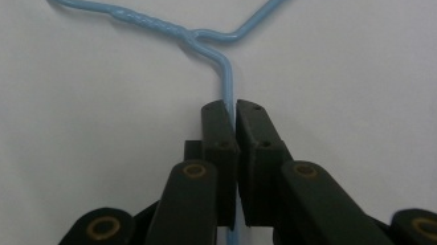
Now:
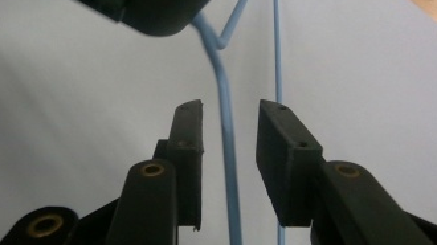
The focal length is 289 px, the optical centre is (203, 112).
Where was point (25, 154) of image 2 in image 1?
out of view
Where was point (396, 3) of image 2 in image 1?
out of view
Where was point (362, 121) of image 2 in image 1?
[417, 51]
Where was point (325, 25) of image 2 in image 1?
out of view
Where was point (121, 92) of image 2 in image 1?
out of view
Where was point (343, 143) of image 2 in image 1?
[371, 90]
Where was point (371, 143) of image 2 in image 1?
[430, 94]
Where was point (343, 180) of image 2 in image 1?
on the gripper
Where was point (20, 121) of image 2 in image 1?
out of view
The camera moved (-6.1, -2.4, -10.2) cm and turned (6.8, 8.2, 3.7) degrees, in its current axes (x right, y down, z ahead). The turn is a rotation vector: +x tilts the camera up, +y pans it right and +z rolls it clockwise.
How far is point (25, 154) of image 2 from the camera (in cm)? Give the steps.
In image 1: out of view, so can't triangulate
Estimated depth ≈ 20.7 cm
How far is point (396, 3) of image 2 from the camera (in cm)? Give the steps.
In image 1: out of view, so can't triangulate
Estimated depth ≈ 29.6 cm
